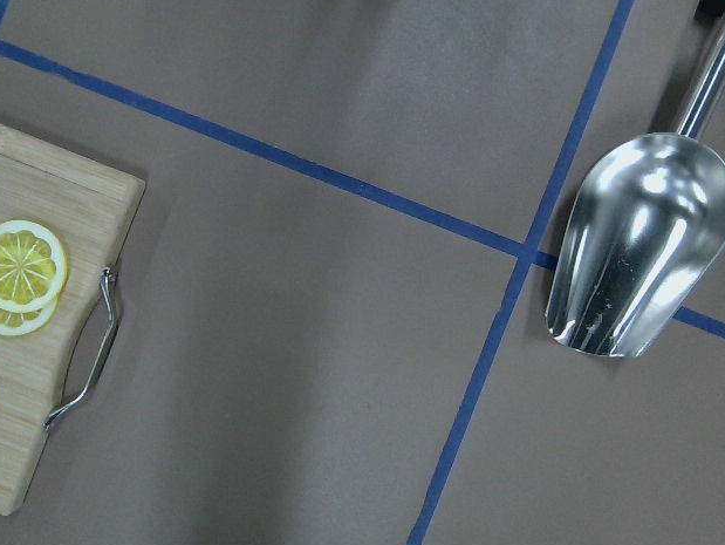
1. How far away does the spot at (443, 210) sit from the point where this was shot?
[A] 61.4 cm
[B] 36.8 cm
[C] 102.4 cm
[B]
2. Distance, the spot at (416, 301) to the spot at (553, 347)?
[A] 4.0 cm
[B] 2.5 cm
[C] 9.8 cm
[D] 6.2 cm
[C]
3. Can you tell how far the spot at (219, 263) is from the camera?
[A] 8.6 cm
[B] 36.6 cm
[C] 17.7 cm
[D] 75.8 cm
[B]
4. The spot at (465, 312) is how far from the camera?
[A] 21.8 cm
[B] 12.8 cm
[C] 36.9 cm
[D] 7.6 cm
[C]
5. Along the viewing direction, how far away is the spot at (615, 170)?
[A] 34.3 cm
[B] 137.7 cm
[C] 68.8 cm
[A]
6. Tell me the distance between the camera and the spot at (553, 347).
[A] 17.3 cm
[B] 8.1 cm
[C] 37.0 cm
[C]
